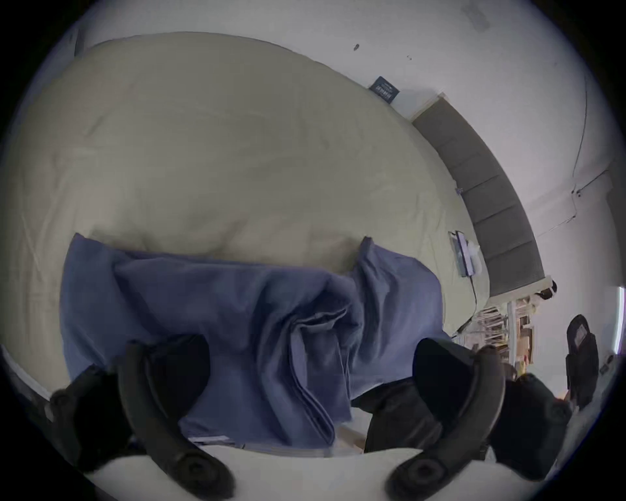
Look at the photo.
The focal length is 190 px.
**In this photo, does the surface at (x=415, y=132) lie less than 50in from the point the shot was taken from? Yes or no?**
Yes.

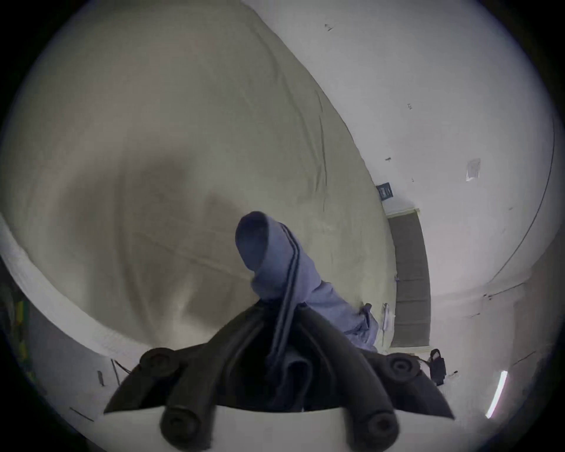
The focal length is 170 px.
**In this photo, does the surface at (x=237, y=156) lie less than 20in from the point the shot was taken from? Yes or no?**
Yes.

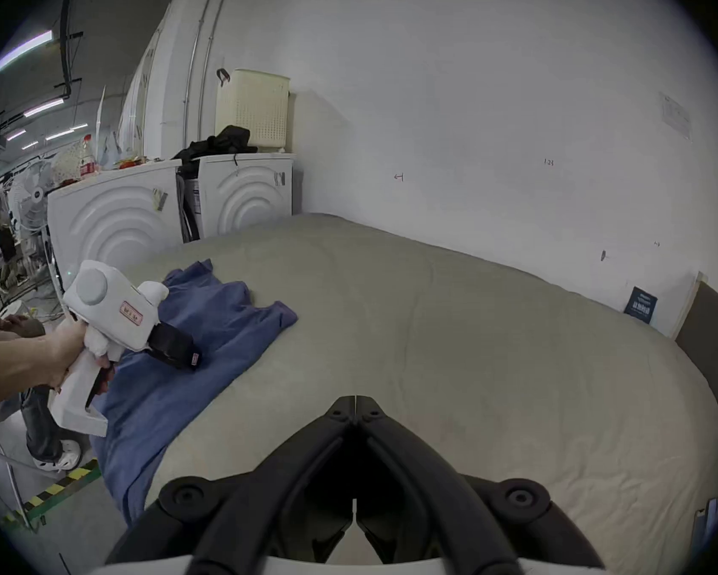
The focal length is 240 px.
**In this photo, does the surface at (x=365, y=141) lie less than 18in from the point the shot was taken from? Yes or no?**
No.

